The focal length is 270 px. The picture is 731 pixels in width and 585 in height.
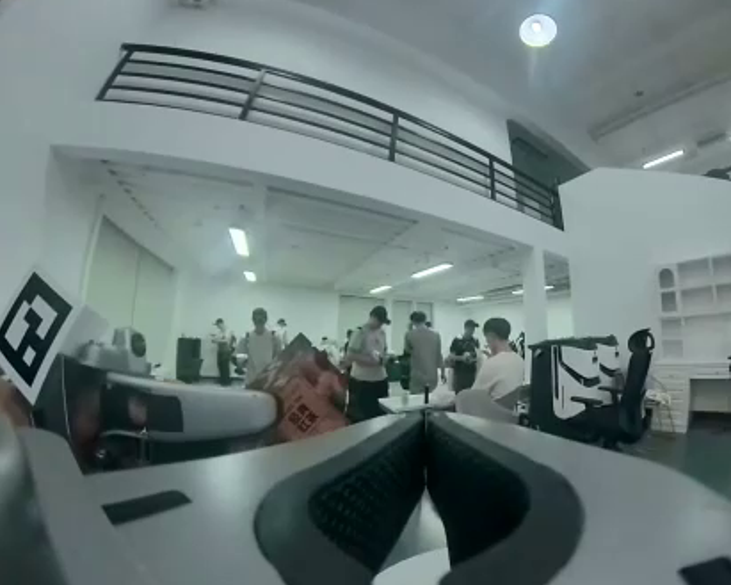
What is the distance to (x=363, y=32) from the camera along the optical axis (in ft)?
9.665

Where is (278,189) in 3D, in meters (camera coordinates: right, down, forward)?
(-0.982, -1.112, 2.854)

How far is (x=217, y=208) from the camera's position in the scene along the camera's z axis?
338.4 cm

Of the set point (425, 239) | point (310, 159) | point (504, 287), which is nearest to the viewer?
point (310, 159)

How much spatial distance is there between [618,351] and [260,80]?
5.367 meters

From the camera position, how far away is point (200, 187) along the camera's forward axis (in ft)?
9.465

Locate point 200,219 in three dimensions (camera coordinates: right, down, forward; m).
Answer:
(-2.462, -1.028, 3.724)

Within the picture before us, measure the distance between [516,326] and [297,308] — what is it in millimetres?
6626

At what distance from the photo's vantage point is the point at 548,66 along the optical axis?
336.6 cm

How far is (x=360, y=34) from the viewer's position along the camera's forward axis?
2.957 meters

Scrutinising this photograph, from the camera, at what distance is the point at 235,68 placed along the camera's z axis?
2394 mm

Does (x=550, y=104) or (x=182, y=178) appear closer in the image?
(x=182, y=178)

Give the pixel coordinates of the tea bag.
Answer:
(308, 388)

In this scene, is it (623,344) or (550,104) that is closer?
(623,344)

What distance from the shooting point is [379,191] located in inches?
101.67

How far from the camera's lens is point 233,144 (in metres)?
2.193

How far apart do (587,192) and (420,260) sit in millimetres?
3190

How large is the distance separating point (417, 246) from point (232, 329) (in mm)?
5131
